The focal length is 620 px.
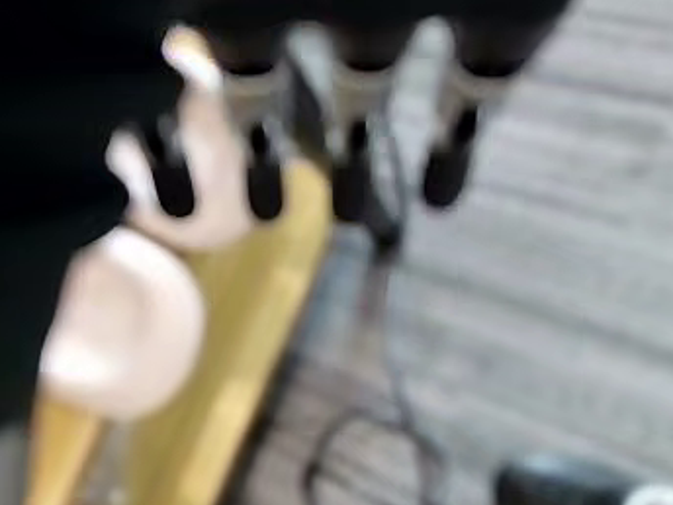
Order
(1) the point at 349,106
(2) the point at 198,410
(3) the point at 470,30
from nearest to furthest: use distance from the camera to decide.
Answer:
1. (3) the point at 470,30
2. (1) the point at 349,106
3. (2) the point at 198,410

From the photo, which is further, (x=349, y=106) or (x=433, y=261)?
(x=433, y=261)

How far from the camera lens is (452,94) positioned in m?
0.133

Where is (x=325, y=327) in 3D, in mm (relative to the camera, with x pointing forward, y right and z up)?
(599, -11, -74)

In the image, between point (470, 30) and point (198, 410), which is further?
point (198, 410)

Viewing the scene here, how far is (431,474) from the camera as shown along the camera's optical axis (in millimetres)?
538

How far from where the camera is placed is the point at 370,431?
56.1 centimetres

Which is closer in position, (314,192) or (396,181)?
(314,192)

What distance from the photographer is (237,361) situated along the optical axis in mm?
506

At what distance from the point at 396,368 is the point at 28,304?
51.9 cm

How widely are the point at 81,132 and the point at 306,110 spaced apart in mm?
297

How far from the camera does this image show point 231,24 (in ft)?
0.330

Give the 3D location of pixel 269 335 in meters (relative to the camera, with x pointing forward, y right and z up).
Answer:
(0.505, -0.056, -0.069)

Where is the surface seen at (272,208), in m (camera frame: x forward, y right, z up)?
(0.165, -0.017, 0.012)

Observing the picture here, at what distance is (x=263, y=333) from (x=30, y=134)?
1.493ft

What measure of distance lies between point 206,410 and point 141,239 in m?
0.231

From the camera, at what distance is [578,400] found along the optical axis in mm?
527

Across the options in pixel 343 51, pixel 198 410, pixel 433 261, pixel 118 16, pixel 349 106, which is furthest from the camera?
pixel 433 261

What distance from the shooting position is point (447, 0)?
92 mm

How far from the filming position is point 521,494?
0.505 m

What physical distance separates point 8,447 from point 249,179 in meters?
0.090

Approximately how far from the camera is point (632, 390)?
0.518 m
